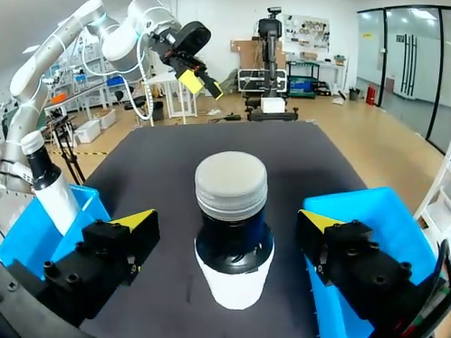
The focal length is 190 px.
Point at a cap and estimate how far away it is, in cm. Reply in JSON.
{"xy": [229, 178], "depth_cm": 9.7}
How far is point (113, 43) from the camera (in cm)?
36.6
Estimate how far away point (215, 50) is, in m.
3.924
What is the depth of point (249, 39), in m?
3.819
